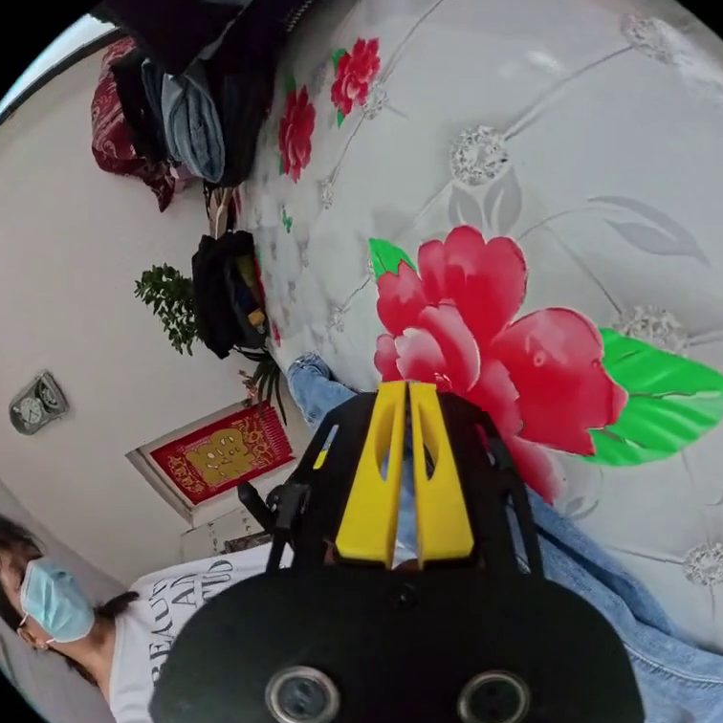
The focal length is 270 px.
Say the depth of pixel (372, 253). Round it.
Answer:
Around 10 inches.
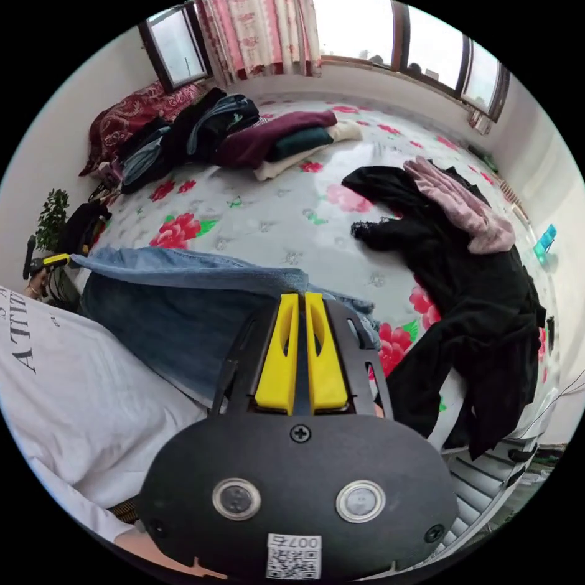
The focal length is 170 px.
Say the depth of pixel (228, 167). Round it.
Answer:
Around 25 inches.
